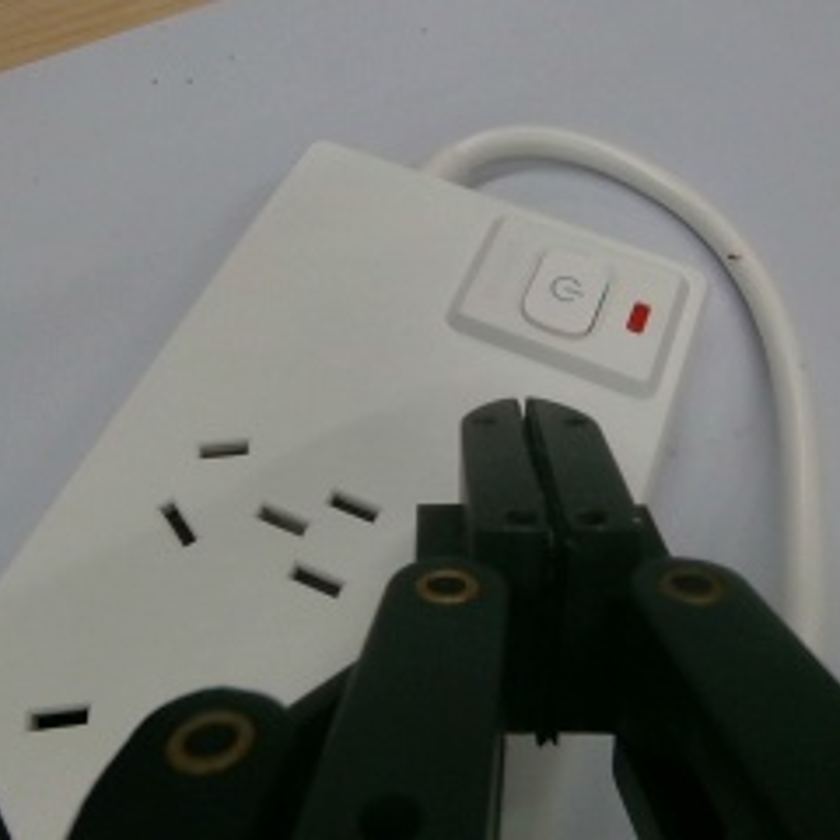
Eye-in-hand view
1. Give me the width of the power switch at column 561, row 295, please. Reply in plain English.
1.3cm
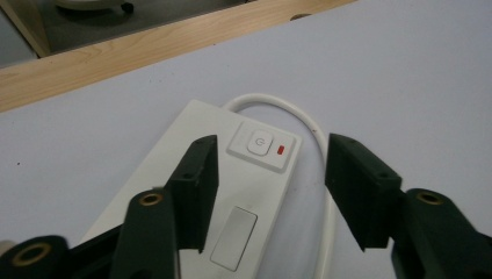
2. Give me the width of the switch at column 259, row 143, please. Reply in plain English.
1.3cm
